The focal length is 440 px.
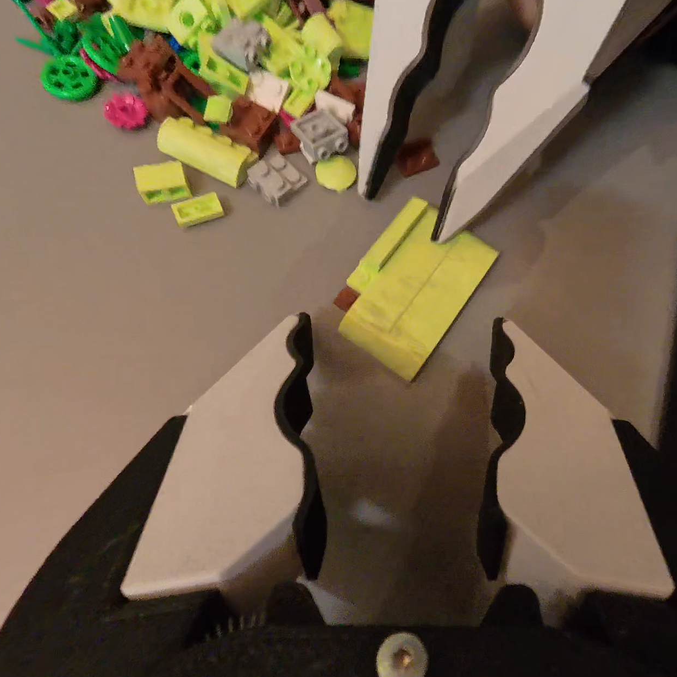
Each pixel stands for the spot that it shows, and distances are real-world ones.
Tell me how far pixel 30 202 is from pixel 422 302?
14.3cm

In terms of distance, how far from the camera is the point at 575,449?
0.251 ft

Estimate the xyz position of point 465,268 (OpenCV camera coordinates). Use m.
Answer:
(0.050, -0.027, 0.164)

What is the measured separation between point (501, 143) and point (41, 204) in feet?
0.528

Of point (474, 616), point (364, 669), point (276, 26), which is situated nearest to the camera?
point (364, 669)

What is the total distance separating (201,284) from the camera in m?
0.169

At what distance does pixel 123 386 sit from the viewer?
0.517 feet

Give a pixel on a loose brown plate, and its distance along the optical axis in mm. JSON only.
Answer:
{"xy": [418, 157], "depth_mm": 183}

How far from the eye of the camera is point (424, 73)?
15.1 cm

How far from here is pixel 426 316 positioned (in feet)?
0.515

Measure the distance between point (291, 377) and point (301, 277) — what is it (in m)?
0.071

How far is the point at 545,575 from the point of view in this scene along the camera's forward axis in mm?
60

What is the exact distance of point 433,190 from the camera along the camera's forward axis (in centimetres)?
18.1

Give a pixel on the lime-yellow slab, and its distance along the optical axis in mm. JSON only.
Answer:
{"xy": [419, 293], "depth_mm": 159}

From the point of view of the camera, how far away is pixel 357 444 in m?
0.150

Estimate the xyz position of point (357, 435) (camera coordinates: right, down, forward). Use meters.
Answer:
(0.008, 0.034, 0.151)

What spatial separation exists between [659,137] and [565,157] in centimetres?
5.3

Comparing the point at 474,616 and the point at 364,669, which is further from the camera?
the point at 474,616

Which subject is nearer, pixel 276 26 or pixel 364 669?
pixel 364 669

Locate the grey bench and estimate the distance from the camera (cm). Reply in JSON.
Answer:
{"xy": [29, 321], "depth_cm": 16.4}
